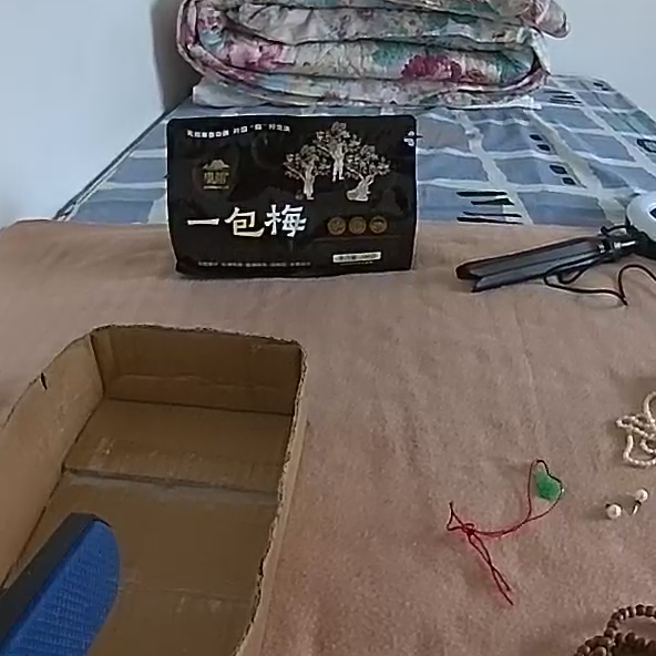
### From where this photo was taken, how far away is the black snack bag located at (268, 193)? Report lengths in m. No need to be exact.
Maybe 0.62 m.

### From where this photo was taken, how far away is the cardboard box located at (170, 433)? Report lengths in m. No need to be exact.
Maybe 0.45 m.

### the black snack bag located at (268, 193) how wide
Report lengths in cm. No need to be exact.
Best guess: 15 cm.

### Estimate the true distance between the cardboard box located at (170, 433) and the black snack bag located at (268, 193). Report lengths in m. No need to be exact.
Best guess: 0.27 m.

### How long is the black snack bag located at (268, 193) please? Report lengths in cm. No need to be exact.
Estimated 23 cm.

